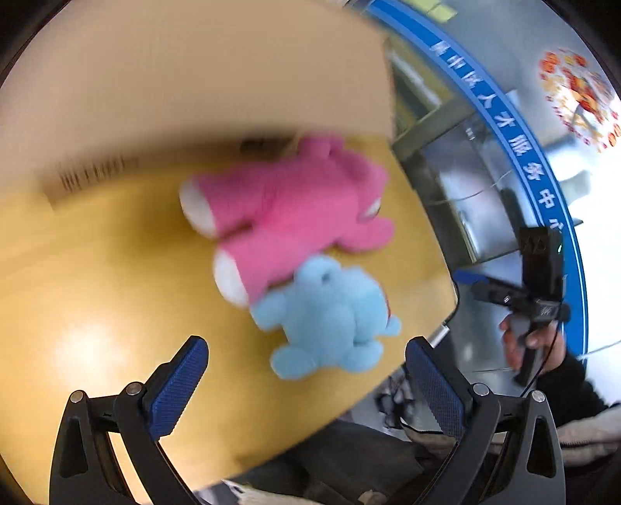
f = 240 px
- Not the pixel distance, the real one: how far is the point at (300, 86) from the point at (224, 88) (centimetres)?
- 5.1 cm
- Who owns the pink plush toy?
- The photo doesn't show who owns it, so I can't tell.
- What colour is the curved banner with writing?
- Blue with white writing
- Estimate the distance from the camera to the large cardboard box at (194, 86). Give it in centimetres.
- 8.9 cm
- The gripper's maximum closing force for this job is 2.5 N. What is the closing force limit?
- The closing force limit is 2.5 N.
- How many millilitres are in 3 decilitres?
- There are 300 millilitres in 3 decilitres.
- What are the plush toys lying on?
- Table
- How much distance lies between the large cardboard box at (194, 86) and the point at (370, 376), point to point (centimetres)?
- 46.1 cm
